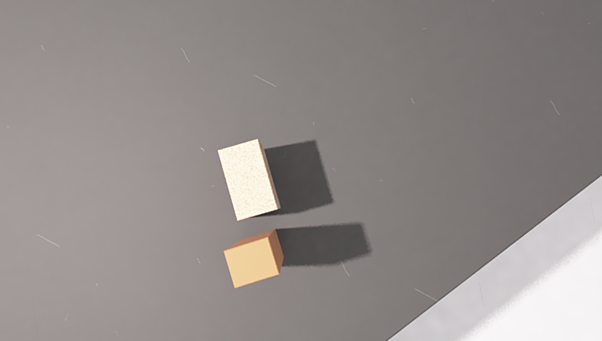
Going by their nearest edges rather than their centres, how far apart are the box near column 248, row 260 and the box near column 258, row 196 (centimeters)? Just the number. 2
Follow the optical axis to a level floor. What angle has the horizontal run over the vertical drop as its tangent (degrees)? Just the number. 4
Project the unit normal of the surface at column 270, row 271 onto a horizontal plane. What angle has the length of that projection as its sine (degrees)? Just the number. 0
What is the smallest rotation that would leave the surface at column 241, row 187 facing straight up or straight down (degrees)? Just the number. 0
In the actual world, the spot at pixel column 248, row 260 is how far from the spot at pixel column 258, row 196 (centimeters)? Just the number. 8
